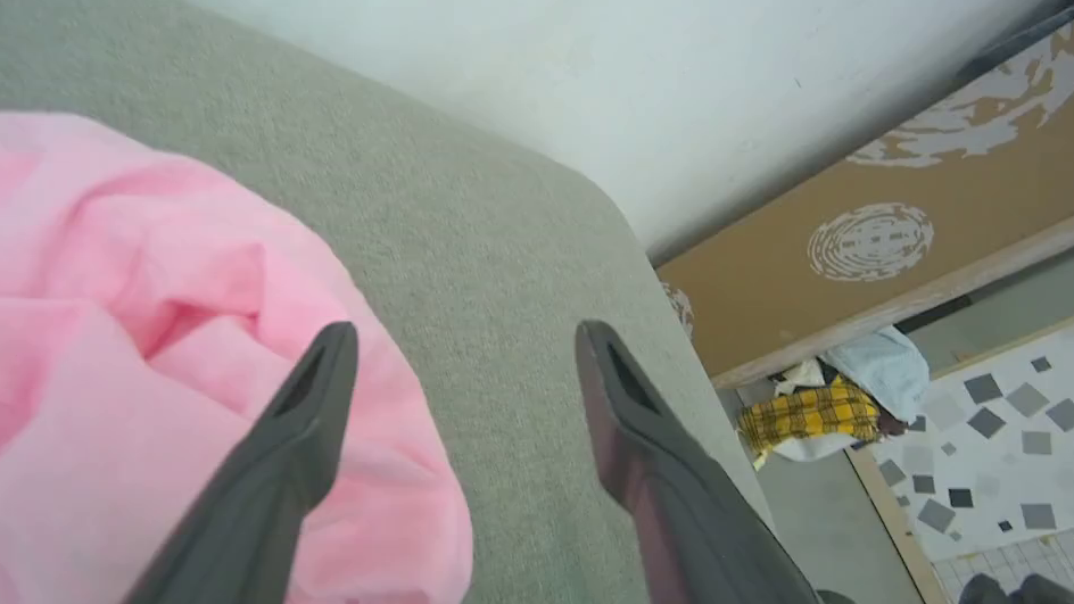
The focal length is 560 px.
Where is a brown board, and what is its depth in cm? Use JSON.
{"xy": [957, 204], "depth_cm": 81.4}
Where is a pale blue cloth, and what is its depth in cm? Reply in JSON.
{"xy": [883, 367], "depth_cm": 121.8}
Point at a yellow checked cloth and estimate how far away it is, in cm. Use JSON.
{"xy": [809, 412], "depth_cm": 124.1}
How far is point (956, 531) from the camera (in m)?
1.286
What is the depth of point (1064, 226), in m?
0.720
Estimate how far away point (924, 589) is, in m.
1.262
